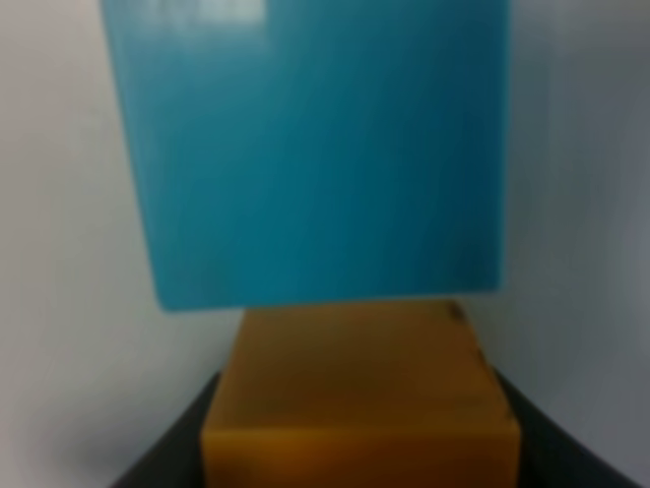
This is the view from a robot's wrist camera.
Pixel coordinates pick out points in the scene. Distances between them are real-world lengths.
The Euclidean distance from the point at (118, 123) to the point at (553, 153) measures 7.5 cm.
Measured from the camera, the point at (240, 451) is 9.5 cm away.
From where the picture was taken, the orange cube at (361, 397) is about 9.8 cm away.
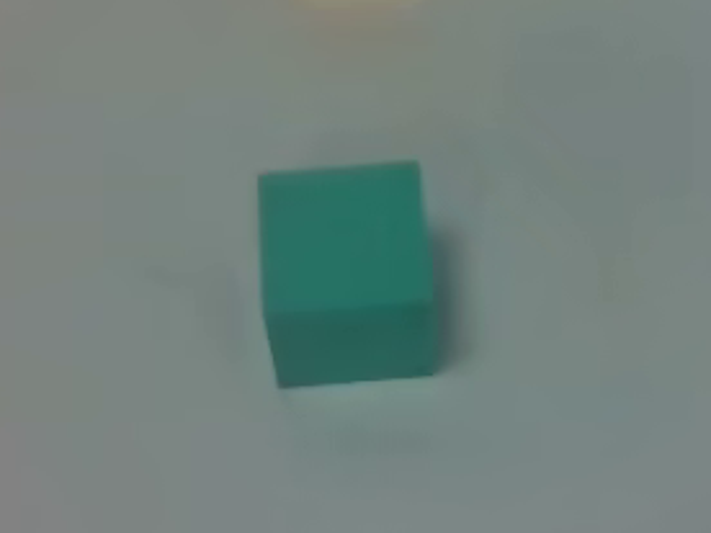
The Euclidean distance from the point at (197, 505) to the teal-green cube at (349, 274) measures 6.8 cm.
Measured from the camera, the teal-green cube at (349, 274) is 37.1 cm away.
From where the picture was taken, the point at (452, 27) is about 46.6 cm away.
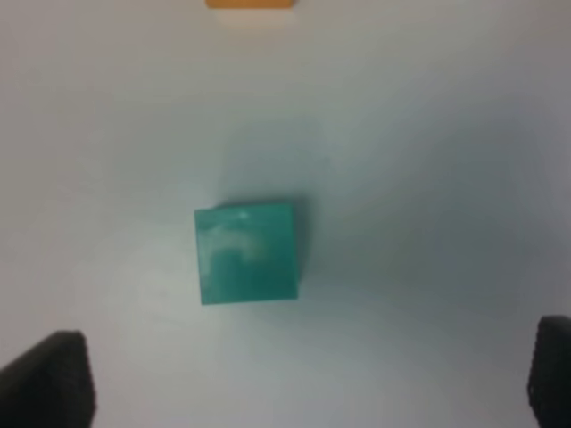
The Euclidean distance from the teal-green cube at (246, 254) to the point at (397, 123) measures 10.2 cm.
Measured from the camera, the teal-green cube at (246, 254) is 22.3 cm away.
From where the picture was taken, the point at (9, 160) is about 26.7 cm away.
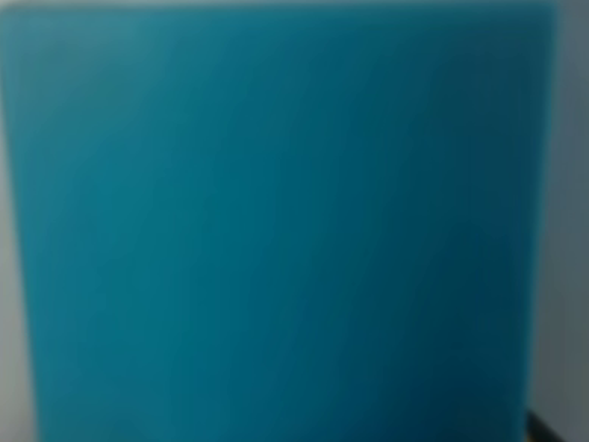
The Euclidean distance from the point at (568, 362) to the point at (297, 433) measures 6.3 cm.
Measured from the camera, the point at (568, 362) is 13.9 cm away.
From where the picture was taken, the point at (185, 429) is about 9.1 cm away.
